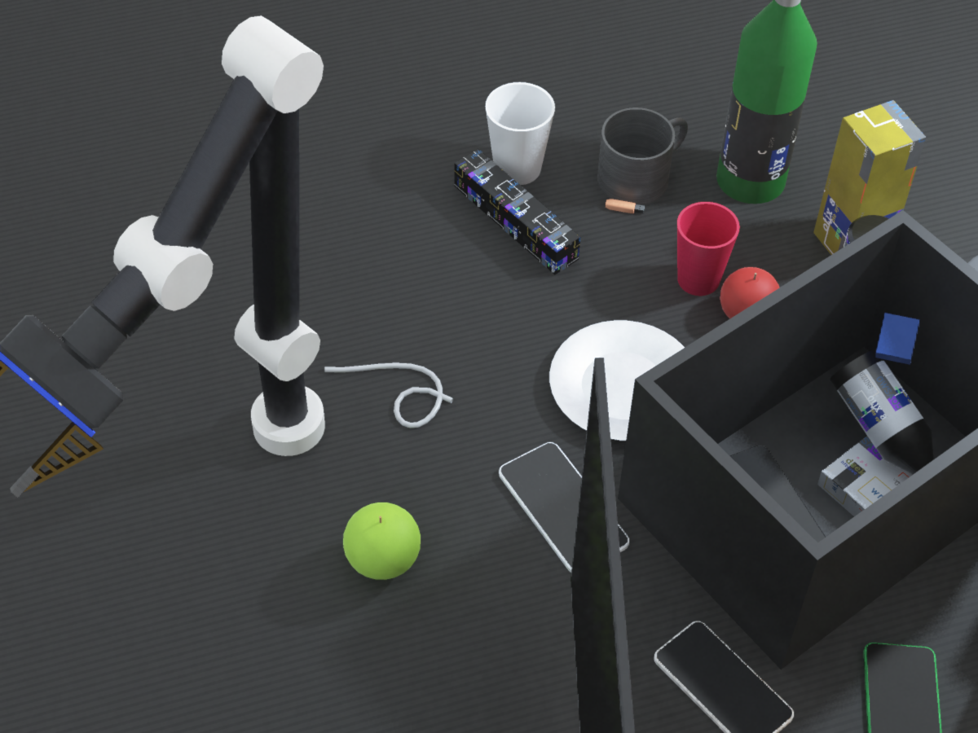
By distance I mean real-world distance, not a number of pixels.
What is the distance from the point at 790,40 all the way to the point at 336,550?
771mm

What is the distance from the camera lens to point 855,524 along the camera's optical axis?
158.6cm

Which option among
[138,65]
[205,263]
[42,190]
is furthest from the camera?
[138,65]

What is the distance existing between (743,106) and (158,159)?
73.9cm

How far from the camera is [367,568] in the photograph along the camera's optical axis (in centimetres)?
175.1

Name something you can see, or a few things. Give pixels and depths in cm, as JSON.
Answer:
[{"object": "box", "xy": [517, 211], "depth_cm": 205.5}, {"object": "block", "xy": [897, 338], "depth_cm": 181.6}]

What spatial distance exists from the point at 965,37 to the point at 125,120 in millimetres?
1138

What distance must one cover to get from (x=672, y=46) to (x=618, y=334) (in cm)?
51.9

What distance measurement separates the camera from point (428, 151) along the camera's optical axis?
7.134ft

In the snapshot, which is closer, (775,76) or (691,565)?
(691,565)

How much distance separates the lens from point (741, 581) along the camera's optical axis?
5.620 feet

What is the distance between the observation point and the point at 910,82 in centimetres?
226.6

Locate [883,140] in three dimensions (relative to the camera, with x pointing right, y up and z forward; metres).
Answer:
(0.446, 0.256, 1.920)

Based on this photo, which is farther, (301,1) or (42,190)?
(301,1)

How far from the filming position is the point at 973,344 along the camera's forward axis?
5.973 ft

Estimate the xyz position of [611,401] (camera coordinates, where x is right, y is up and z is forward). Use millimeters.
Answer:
(140, -40, 1934)

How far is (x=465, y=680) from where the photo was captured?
5.659 ft

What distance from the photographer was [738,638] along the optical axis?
1758mm
